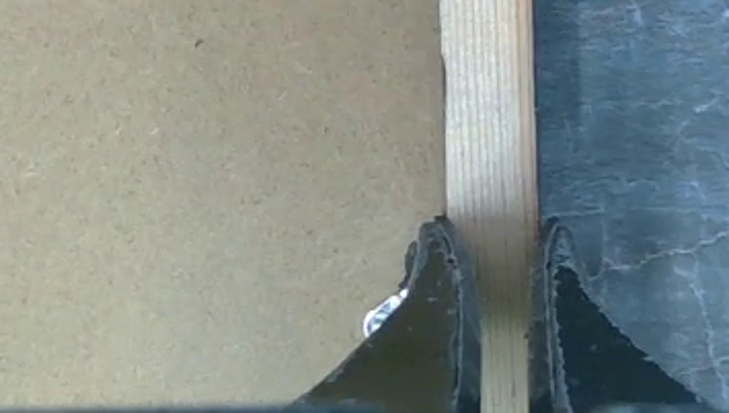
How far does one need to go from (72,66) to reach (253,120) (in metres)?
0.034

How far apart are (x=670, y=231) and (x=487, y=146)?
4.3 cm

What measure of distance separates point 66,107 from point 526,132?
0.085 metres

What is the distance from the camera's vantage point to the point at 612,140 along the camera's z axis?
15.6 cm

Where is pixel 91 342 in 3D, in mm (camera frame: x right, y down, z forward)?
(-49, 25, 177)

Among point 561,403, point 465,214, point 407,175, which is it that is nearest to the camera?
point 561,403

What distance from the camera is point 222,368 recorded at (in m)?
0.173

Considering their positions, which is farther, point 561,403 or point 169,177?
point 169,177

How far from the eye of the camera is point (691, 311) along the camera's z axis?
0.519 ft

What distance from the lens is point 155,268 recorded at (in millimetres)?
172

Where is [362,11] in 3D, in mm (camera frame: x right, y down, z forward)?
(0, -34, 157)

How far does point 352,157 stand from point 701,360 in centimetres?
7.5

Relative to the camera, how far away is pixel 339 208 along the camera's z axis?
6.43 inches

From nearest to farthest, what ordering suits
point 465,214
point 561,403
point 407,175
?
point 561,403 < point 465,214 < point 407,175

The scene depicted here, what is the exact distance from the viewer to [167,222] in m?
0.170

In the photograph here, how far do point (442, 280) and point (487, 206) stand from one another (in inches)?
1.03

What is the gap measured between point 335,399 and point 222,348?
0.096 meters

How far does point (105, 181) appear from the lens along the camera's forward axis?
0.171 meters

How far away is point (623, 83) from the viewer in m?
0.155

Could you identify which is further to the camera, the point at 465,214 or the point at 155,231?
the point at 155,231

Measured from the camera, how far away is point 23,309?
178 mm

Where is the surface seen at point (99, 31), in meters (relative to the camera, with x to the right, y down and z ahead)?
(-0.046, -0.031, 0.166)
